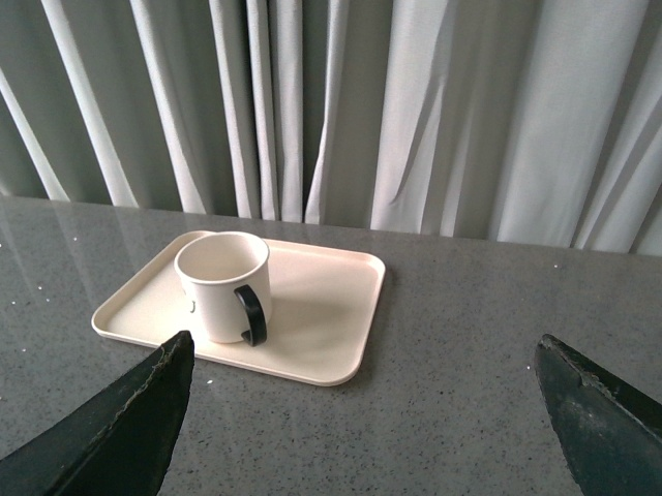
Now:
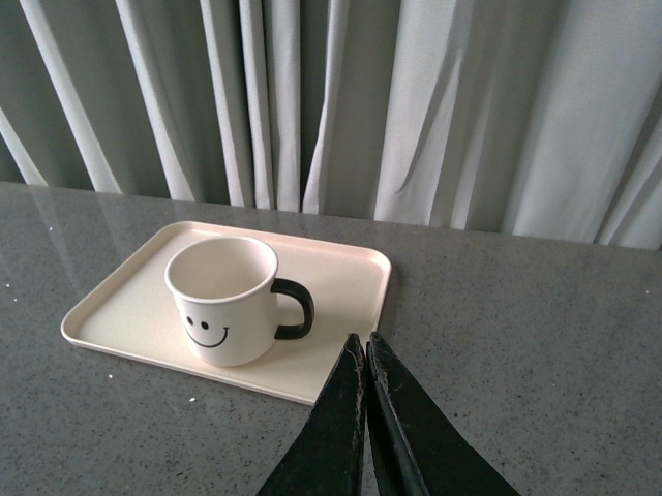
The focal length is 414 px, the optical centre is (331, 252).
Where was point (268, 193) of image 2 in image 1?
[273, 206]
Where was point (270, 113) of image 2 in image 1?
[275, 133]
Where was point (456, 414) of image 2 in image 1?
[442, 392]
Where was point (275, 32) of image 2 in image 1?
[281, 63]
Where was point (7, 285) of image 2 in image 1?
[40, 288]
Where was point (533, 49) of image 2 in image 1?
[507, 76]
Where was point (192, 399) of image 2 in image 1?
[210, 381]
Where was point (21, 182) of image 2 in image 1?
[45, 198]
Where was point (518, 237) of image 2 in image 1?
[502, 242]
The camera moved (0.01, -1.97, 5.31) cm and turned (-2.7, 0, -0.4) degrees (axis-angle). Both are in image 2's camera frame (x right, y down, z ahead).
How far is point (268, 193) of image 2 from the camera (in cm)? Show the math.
Same point in image 1: (273, 206)
Lens distortion: small
Without the rotation = (273, 206) rotated by (2.7, 0, 0.4) degrees = (273, 186)
Shift in y = 186 - 193 = -7 px, too small to triangulate
Estimated depth: about 60.0 cm
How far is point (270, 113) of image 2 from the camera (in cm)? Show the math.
Same point in image 1: (275, 133)
Lens distortion: small
Without the rotation = (275, 133) rotated by (2.7, 0, 0.4) degrees = (275, 111)
Shift in x = 275 - 270 = 5 px, too small to triangulate
Estimated depth: about 53.4 cm
